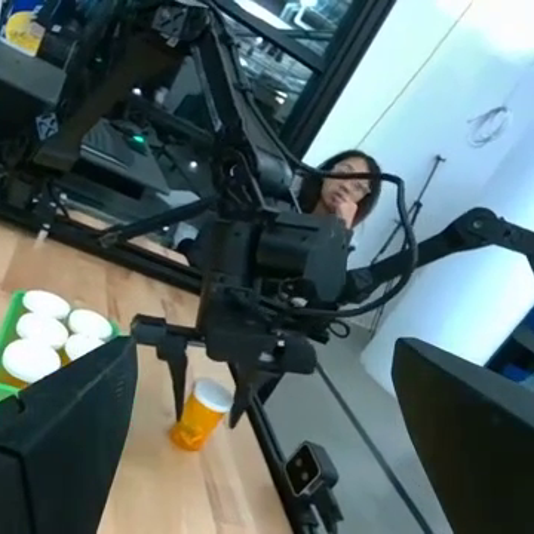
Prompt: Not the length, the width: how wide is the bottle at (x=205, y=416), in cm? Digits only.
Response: 4

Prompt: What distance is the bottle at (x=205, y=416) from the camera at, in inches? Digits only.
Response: 19

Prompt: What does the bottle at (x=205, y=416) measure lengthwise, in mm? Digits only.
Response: 74

